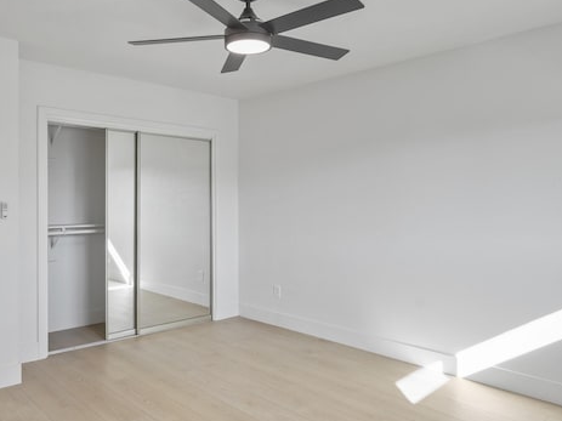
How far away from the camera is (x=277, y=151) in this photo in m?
4.99

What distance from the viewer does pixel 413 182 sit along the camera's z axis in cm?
390

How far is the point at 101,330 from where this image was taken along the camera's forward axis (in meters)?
4.50

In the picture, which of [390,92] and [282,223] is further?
[282,223]

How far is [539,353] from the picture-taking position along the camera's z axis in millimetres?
3252

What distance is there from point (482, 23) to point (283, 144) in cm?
225

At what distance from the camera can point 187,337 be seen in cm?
443

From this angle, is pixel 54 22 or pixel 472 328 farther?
pixel 472 328

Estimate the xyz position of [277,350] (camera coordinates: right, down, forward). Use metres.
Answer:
(-0.04, 1.29, 4.16)

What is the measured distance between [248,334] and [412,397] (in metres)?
1.89

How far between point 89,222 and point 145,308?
1115mm

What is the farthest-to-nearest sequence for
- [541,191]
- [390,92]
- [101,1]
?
1. [390,92]
2. [541,191]
3. [101,1]

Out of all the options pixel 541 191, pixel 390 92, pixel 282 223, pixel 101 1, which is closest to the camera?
pixel 101 1

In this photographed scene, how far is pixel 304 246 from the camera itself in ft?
15.5

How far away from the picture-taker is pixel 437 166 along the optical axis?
377 cm

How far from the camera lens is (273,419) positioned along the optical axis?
2.81m

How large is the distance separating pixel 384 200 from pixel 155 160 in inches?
90.9

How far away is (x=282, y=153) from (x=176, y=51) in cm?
174

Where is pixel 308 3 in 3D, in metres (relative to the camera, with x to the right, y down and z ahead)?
(0.16, -1.24, 2.77)

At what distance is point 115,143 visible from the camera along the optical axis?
430 centimetres

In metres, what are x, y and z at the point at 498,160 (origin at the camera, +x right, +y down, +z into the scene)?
(1.56, -0.36, 3.45)

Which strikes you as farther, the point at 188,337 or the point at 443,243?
the point at 188,337

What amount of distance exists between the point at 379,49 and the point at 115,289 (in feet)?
10.6
